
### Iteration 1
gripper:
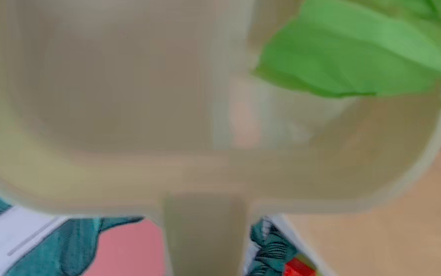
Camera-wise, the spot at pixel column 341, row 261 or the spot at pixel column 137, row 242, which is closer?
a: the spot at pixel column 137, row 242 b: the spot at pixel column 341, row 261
b
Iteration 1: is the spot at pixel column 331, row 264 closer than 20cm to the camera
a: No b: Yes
b

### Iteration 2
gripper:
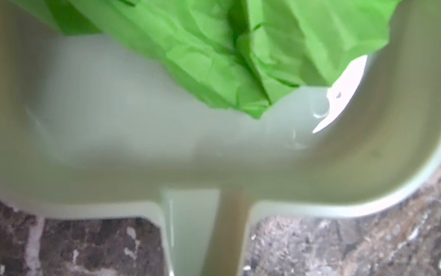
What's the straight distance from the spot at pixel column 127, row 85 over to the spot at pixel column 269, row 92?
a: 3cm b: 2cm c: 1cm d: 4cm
d
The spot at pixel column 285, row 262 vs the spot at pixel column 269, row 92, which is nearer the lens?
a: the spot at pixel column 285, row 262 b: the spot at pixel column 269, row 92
b
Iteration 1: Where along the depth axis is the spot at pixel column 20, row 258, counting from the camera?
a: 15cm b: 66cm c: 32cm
c
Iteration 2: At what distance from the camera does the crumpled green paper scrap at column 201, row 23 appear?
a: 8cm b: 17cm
a

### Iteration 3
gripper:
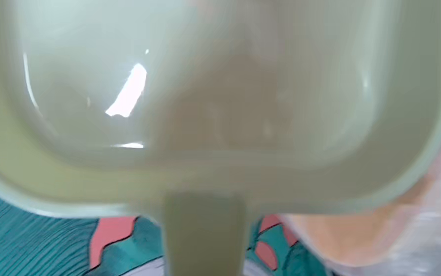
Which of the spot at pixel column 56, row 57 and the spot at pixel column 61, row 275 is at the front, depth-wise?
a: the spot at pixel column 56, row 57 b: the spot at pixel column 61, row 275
a
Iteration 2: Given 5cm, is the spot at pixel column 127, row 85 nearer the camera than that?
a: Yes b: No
b

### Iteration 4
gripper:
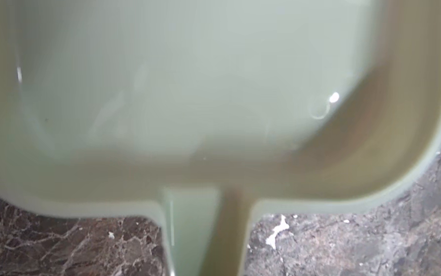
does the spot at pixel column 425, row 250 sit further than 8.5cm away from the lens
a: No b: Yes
b
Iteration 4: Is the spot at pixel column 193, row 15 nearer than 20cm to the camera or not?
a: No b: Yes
b
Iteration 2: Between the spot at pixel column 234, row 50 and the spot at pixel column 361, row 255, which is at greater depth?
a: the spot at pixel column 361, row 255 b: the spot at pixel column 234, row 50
a
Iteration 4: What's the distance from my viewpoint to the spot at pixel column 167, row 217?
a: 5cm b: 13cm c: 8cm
c
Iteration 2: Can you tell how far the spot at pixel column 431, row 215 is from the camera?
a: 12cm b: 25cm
a
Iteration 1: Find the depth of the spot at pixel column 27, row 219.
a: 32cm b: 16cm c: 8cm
a
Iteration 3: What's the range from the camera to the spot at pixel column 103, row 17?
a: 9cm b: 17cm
a
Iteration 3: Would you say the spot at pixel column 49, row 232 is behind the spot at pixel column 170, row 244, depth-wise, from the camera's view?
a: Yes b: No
a
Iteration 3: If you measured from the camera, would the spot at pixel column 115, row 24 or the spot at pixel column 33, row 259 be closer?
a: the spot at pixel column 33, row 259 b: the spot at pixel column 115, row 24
b
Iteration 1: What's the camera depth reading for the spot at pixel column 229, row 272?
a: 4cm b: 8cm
b
